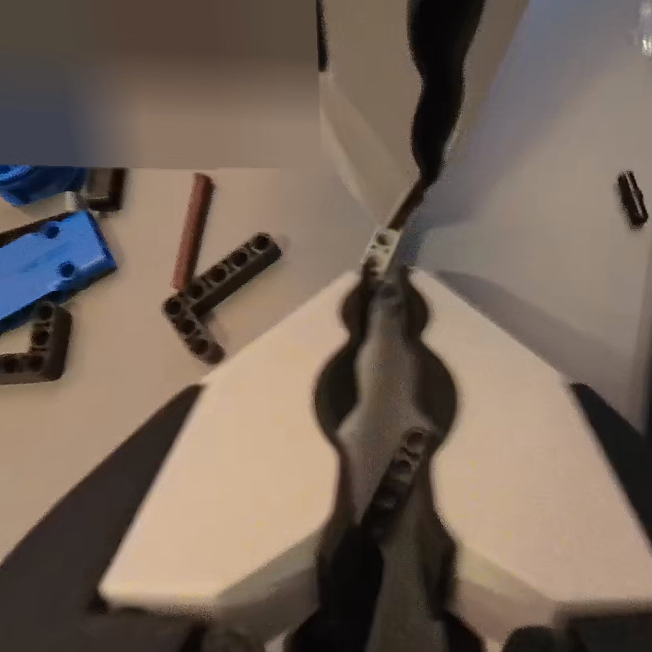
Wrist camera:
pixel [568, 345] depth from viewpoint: 15.2cm
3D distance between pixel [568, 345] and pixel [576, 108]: 8.0cm
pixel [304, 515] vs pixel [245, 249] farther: pixel [245, 249]
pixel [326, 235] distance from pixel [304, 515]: 12.0cm
